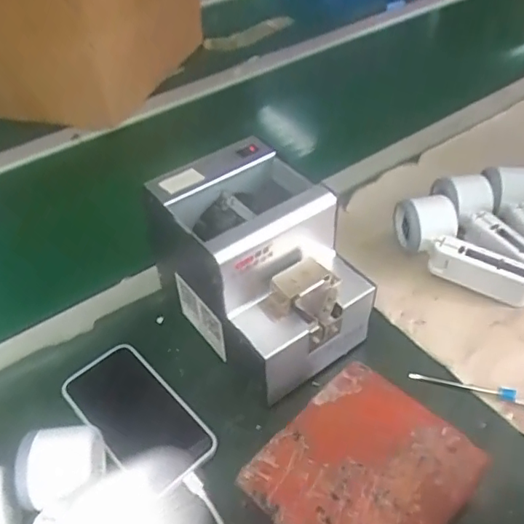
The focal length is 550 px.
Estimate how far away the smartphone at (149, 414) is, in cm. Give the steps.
Edges: (92, 360), (194, 470)
Real size across the line of sight ≈ 13.1 cm
Size in the image = √((194 − 92)² + (470 − 360)²) = 150 px
Depth = focal length × real size ÷ size in the image = 550 × 13.1 ÷ 150 = 48.0 cm
